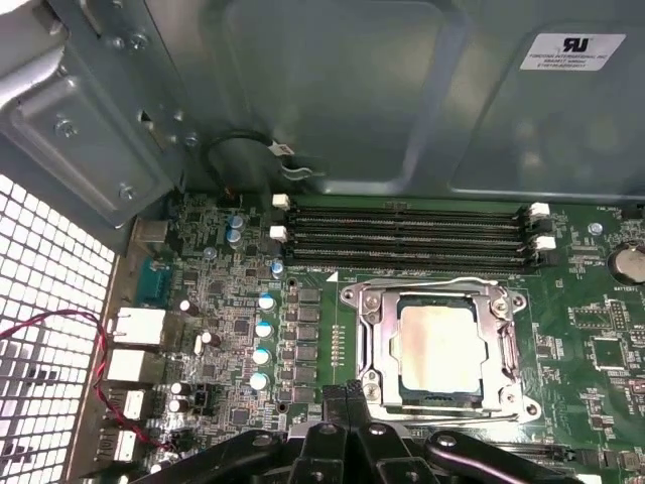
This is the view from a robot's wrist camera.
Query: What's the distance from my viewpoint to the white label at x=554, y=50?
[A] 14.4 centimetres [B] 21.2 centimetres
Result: A
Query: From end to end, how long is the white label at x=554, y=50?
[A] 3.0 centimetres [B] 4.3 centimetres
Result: A
